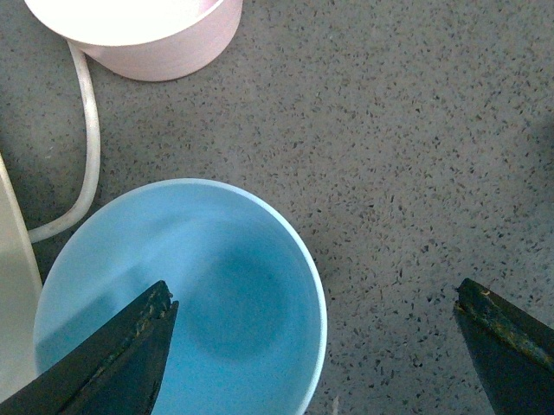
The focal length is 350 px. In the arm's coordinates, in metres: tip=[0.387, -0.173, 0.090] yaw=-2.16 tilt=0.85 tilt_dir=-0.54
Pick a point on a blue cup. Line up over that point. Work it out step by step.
Blue cup: at (247, 350)
Spot straight below the gripper: (306, 285)
Offset right in the image ≈ -0.025 m
Offset up in the image ≈ -0.023 m
Image right, in the arm's axes = (cos(yaw), sin(yaw)) = (cos(-2.16), sin(-2.16)) = (-0.556, -0.831)
Image up, in the arm's axes = (-sin(yaw), cos(yaw)) = (0.831, -0.556)
Move = offset right × image right + offset up × image up = -0.025 × (-0.556, -0.831) + (-0.023) × (0.831, -0.556) = (-0.005, 0.034) m
Target = tip + move = (0.387, -0.173) + (-0.005, 0.034) = (0.382, -0.139) m
Distance to move = √((-0.005)² + 0.034²) = 0.034 m
Lined up before moving (within 0.02 m)? 0.034 ≥ 0.02, so no
